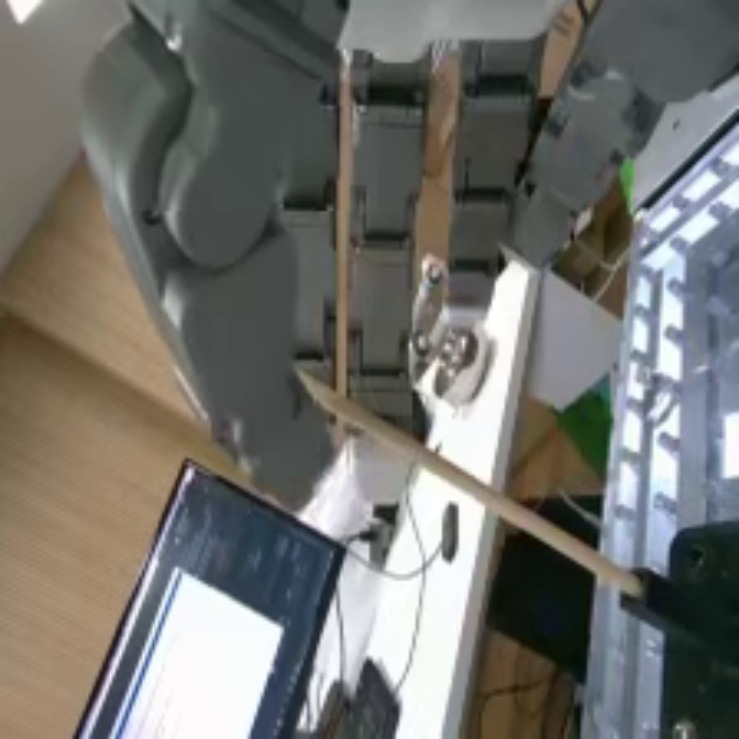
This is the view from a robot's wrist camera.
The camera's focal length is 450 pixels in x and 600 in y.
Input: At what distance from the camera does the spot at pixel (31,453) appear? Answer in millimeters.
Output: ~2229 millimeters
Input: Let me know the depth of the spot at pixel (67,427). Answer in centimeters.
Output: ~228.4 centimeters
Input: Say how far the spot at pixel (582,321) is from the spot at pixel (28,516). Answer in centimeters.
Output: ~255.1 centimeters
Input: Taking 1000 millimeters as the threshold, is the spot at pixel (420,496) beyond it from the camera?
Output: no
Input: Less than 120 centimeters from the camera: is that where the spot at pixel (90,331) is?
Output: no
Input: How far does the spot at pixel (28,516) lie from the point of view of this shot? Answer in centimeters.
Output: ~216.7 centimeters
